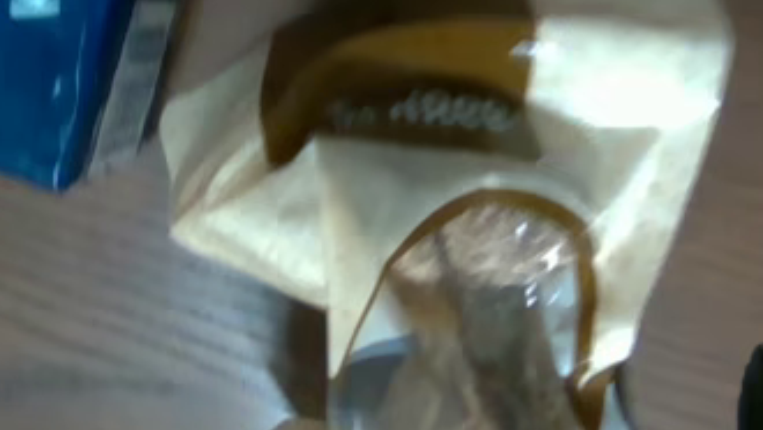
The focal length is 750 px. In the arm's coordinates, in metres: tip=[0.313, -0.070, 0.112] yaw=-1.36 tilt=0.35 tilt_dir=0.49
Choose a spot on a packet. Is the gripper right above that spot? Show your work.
Packet: pixel (435, 160)
Going straight down, the gripper lands at: (345, 267)
Error right in the image ≈ 0.019 m
Error up in the image ≈ 0.020 m
Image right, in the arm's axes = (cos(yaw), sin(yaw)) = (cos(-1.36), sin(-1.36)) = (0.209, -0.978)
Image up, in the arm's axes = (-sin(yaw), cos(yaw)) = (0.978, 0.209)
Move = error right × image right + error up × image up = 0.019 × (0.209, -0.978) + 0.020 × (0.978, 0.209) = (0.024, -0.014) m
Goal = tip + move = (0.313, -0.070) + (0.024, -0.014) = (0.337, -0.084) m
Distance to move = √(0.024² + (-0.014)²) = 0.028 m
Lined up (within 0.02 m)? 0.028 ≥ 0.02, so no
